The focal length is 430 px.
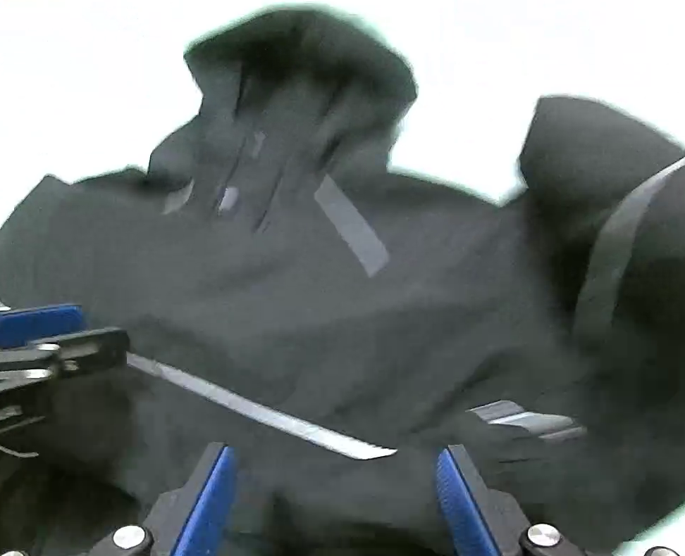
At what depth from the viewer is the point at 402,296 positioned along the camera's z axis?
29.1cm

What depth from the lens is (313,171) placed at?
0.40m

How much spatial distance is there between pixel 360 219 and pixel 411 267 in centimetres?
6.9

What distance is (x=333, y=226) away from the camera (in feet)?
1.16

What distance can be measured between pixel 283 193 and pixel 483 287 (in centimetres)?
19.4

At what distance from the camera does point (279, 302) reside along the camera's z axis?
11.39 inches

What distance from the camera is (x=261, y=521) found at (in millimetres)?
181

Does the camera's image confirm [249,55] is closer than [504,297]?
No

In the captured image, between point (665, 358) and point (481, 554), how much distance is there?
0.476ft

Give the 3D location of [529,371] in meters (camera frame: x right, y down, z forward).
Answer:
(0.114, 0.054, 0.244)

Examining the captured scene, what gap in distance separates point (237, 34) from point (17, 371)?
1.515 feet

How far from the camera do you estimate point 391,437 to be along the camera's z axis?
0.731 ft

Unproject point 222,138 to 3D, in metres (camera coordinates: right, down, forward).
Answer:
(-0.126, -0.151, 0.435)

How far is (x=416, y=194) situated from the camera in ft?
1.23

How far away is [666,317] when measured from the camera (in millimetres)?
157

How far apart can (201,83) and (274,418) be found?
0.42 meters

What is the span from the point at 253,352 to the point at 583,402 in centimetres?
19.6

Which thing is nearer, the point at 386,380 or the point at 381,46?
the point at 386,380

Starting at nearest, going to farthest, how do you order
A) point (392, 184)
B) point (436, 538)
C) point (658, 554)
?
point (658, 554), point (436, 538), point (392, 184)

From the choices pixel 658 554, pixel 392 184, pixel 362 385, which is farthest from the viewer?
pixel 392 184

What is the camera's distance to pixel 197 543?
0.253 feet

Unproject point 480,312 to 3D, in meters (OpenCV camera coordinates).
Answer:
(0.092, 0.021, 0.279)

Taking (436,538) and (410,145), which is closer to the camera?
(436,538)
